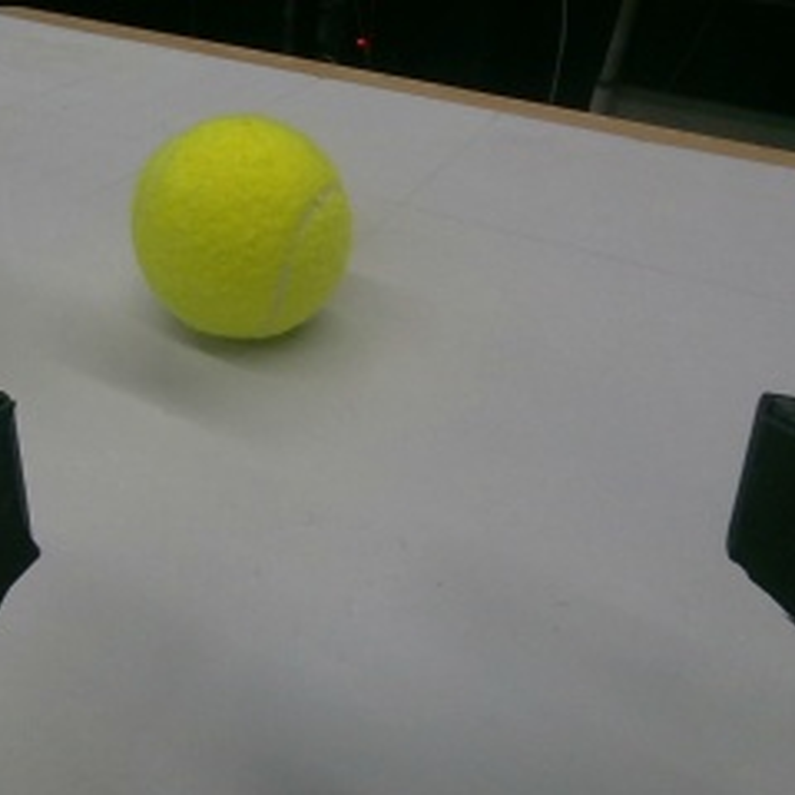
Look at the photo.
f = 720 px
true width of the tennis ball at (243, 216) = 6.1 centimeters.
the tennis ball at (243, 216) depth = 19.1 centimeters.
